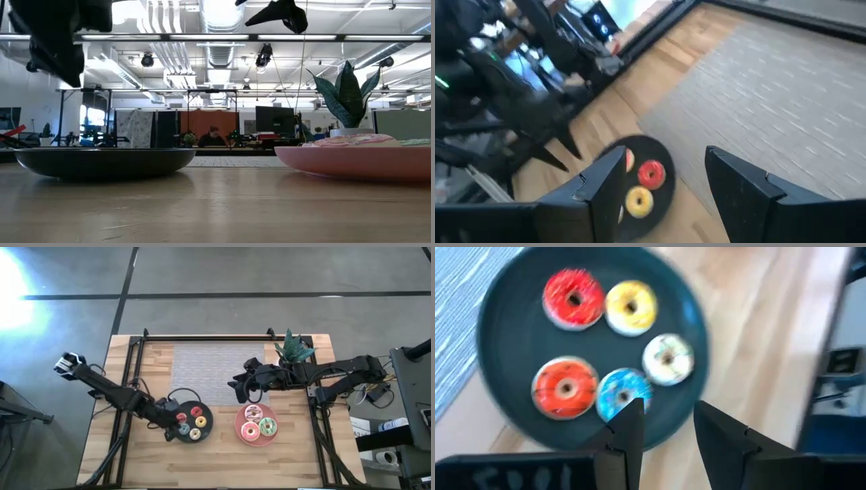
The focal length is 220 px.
Query: How much more must the gripper move forward for its fingers to be level with the round black plate located at column 516, row 328? Reply in plain English.
Result: That'd be 8.8 centimeters.
Query: Report the horizontal and vertical correction that brings the gripper in line with the round black plate located at column 516, row 328. Reply in plain English.
Result: 12.6 centimeters to the left and 2.6 centimeters up in the gripper's frame.
